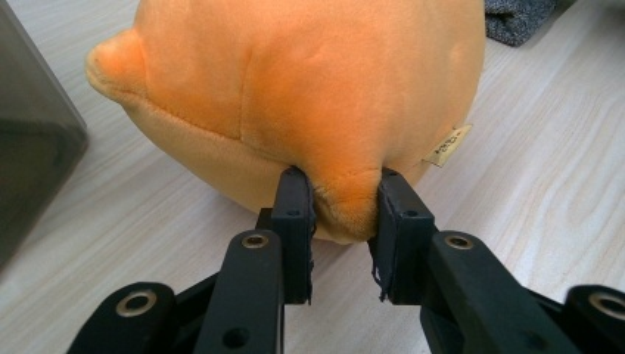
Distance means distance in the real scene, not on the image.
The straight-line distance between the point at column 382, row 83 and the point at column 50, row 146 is 17.7 centimetres.
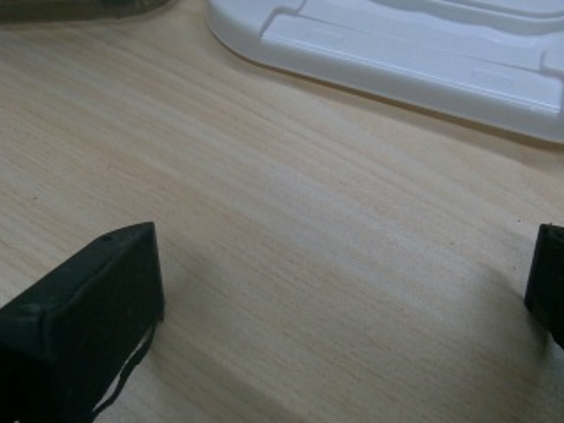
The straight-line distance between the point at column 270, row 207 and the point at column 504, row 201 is 6.8 centimetres.
